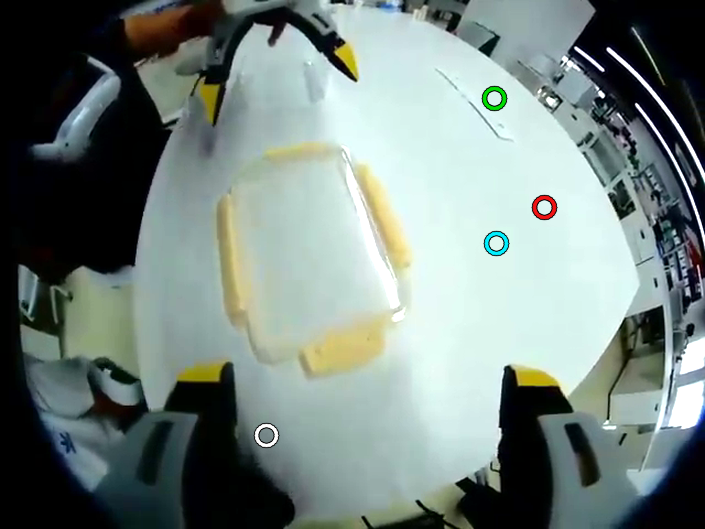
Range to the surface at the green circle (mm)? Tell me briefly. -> Roughly 422 mm from the viewpoint.
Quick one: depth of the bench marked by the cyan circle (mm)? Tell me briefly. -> The camera is 243 mm from the bench marked by the cyan circle.
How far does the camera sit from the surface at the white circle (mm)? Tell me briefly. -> The depth is 142 mm.
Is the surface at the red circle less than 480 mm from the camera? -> Yes
